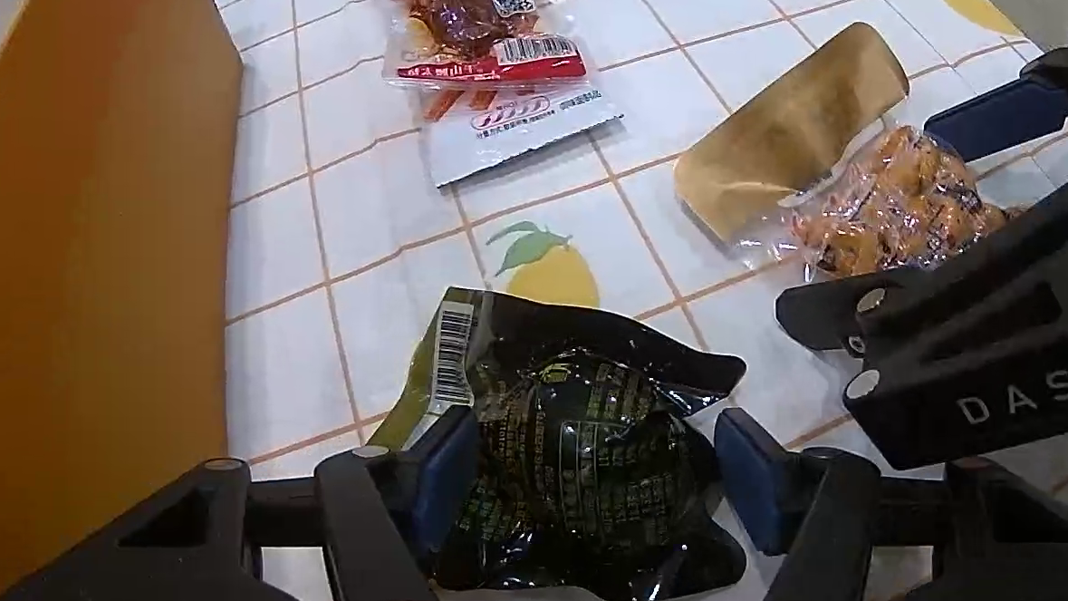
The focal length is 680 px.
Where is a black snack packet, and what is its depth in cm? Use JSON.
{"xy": [598, 488], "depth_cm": 13.2}
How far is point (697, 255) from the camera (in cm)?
18.9
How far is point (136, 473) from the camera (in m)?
0.113
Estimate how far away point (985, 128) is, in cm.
17.2
